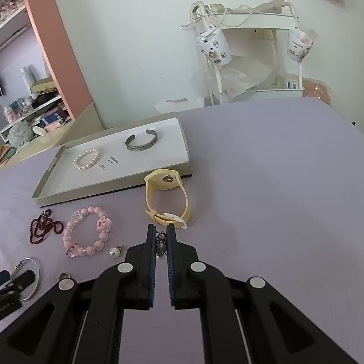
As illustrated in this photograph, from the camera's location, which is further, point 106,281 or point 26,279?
point 26,279

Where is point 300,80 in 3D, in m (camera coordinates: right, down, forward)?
(0.492, -0.399, 0.579)

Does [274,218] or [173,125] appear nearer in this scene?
[274,218]

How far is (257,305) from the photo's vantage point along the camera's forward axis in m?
0.054

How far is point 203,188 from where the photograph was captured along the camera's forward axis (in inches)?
10.22

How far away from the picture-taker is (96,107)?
0.861 meters

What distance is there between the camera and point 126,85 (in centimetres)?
81.2

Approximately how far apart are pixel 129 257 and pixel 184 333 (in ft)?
0.378

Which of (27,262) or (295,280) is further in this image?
(27,262)

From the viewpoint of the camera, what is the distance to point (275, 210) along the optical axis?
21.3 cm

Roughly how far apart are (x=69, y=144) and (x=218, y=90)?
20.53 inches

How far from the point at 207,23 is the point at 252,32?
1.294ft

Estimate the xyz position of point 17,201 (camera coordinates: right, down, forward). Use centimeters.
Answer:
(-37.7, 4.6, 32.0)

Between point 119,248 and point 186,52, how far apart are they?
33.70 inches

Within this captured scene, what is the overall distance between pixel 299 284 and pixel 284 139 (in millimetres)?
251

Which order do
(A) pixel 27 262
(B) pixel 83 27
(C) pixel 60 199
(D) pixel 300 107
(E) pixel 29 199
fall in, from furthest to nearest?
(B) pixel 83 27 → (D) pixel 300 107 → (E) pixel 29 199 → (C) pixel 60 199 → (A) pixel 27 262

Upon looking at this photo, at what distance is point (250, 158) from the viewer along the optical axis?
28.6 centimetres

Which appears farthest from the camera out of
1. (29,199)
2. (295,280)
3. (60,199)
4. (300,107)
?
(300,107)

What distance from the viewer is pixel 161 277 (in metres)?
0.179

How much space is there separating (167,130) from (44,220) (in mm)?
292

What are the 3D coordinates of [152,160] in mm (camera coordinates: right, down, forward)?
(-49, -37, 322)

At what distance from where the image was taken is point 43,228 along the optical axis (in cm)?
24.8

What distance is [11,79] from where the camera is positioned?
601 millimetres
